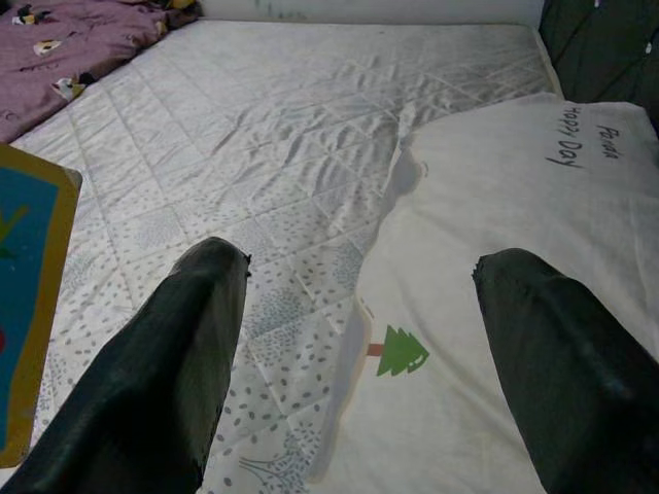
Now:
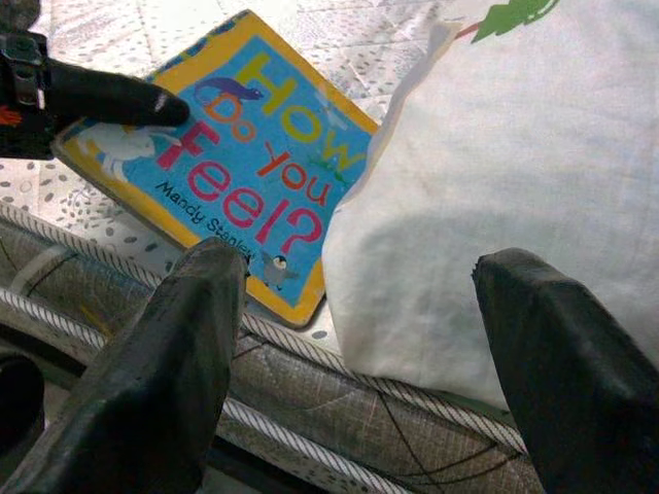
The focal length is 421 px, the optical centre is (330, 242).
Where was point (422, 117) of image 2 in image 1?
[353, 450]
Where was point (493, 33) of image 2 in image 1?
[389, 377]
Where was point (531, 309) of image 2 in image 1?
on the gripper
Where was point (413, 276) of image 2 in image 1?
out of view
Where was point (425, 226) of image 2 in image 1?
out of view
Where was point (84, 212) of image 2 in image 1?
out of view
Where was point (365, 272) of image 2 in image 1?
out of view
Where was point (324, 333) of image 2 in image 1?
out of view
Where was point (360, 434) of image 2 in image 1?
out of view
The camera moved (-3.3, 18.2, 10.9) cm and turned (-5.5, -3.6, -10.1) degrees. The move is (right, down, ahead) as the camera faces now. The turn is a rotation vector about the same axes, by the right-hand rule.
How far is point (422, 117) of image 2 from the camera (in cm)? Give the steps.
Match in image 1: (353, 450)
Lens distortion: small
Without the rotation = (353, 450) rotated by (5.5, 3.6, 10.1) degrees = (346, 406)
Disparity in y = 406 - 117 = 289 px
Pixels from centre = 406 - 242 = 164 px
Depth = (focal length * move down - pixels from centre * move ahead) / disparity = (421 * 18.2 - 164 * 10.9) / 289 = (7662.2 - 1787.6) / 289 = 5874.6 / 289 = 20.3 cm
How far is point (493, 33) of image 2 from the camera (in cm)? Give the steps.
Match in image 1: (389, 377)
Lens distortion: small
Without the rotation = (389, 377) rotated by (5.5, 3.6, 10.1) degrees = (393, 345)
Disparity in y = 345 - 33 = 312 px
Pixels from centre = 345 - 242 = 103 px
Depth = (focal length * move down - pixels from centre * move ahead) / disparity = (421 * 18.2 - 103 * 10.9) / 312 = (7662.2 - 1122.7) / 312 = 6539.5 / 312 = 21.0 cm
